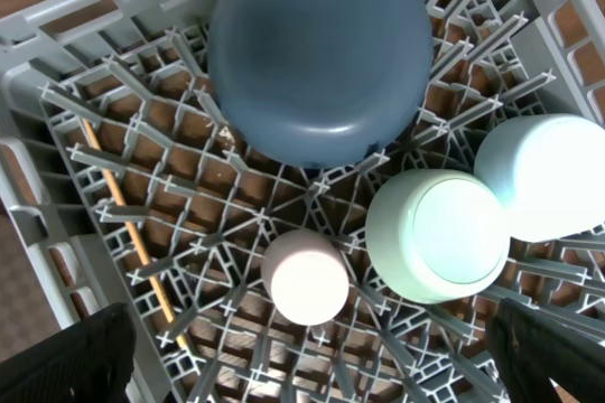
**Question:** How far should the hand move laterally to line up with the grey rack near (48, 72)?
a) right: 24.1 cm b) left: 24.1 cm
**Answer:** b) left: 24.1 cm

**Question:** in gripper frame, up/down to the grey rack near (48, 72)?
a) down: 4.0 cm b) up: 4.0 cm
**Answer:** b) up: 4.0 cm

